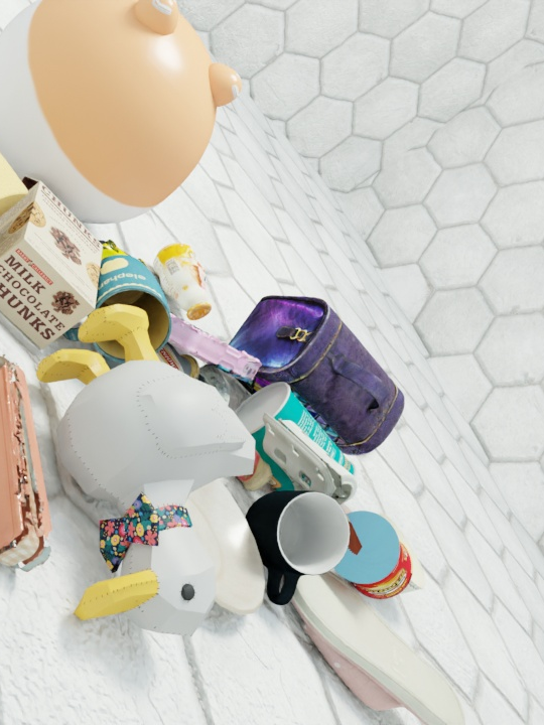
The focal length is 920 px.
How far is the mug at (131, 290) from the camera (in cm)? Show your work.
Edges: (115, 246), (111, 366)
Real span ≈ 12.2 cm
Span in pixels = √((115 - 111)² + (366 - 246)²) = 120 px
Depth = focal length · real span / span in pixels = 920 · 12.2 / 120 = 93.5 cm
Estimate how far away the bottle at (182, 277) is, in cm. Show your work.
Edges: (166, 245), (201, 318)
Real span ≈ 11.1 cm
Span in pixels = √((201 - 166)² + (318 - 245)²) = 81 px
Depth = focal length · real span / span in pixels = 920 · 11.1 / 81 = 126.1 cm
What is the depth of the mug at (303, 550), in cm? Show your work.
Edges: (285, 490), (285, 605)
Real span ≈ 12.1 cm
Span in pixels = 605 - 490 = 115 px
Depth = focal length · real span / span in pixels = 920 · 12.1 / 115 = 96.8 cm
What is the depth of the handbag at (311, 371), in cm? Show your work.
Edges: (250, 312), (395, 425)
Real span ≈ 24.8 cm
Span in pixels = √((395 - 250)² + (425 - 312)²) = 184 px
Depth = focal length · real span / span in pixels = 920 · 24.8 / 184 = 124.0 cm
